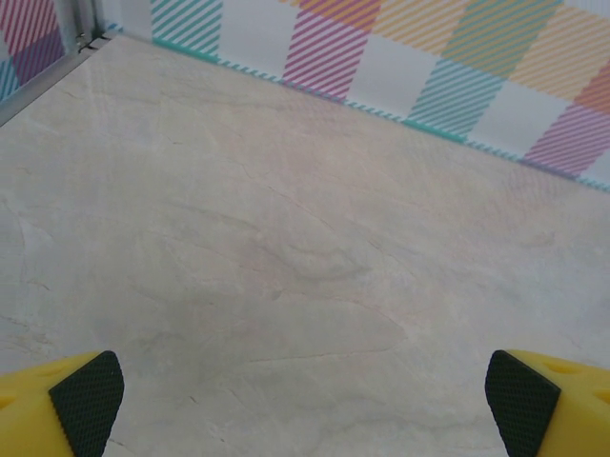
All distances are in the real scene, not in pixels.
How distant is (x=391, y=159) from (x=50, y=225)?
32.5 cm

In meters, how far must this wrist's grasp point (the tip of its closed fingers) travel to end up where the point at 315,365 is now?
0.16

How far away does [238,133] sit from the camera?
1.241 ft

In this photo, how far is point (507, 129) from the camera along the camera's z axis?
48.7cm

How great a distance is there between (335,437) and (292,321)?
0.08 metres

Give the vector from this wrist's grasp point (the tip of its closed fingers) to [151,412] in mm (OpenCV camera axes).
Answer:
(-84, 67, 114)

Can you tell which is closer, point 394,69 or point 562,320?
point 562,320

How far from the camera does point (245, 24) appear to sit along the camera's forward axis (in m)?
0.44

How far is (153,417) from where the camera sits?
0.676ft

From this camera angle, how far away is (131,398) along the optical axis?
209 mm

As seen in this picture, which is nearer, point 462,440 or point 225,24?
point 462,440

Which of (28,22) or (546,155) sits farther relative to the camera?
(546,155)

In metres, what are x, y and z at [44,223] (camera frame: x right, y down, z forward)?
(-0.182, -0.005, 0.264)

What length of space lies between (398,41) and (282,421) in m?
0.41

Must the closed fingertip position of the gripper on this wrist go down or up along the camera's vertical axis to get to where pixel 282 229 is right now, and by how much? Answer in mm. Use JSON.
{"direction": "up", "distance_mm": 35}

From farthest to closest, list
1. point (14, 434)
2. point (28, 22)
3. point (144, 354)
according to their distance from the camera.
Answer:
1. point (28, 22)
2. point (144, 354)
3. point (14, 434)

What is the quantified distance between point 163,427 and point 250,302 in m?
0.09

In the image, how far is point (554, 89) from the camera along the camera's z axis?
0.44 metres

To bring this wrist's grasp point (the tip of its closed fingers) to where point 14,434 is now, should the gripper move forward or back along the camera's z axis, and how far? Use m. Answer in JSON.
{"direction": "back", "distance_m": 0.032}

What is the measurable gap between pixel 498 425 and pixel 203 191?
0.28 m

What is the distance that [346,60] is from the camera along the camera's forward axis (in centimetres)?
45.4

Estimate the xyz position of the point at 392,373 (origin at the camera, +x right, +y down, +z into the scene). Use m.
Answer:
(0.064, 0.099, 0.257)

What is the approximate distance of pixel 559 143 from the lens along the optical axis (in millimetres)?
491

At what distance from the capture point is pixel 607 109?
0.45 m

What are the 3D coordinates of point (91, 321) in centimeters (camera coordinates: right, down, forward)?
(-13.0, 5.7, 23.0)

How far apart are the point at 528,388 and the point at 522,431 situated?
0.01 m

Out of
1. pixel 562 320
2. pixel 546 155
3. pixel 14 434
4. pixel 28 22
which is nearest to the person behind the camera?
pixel 14 434
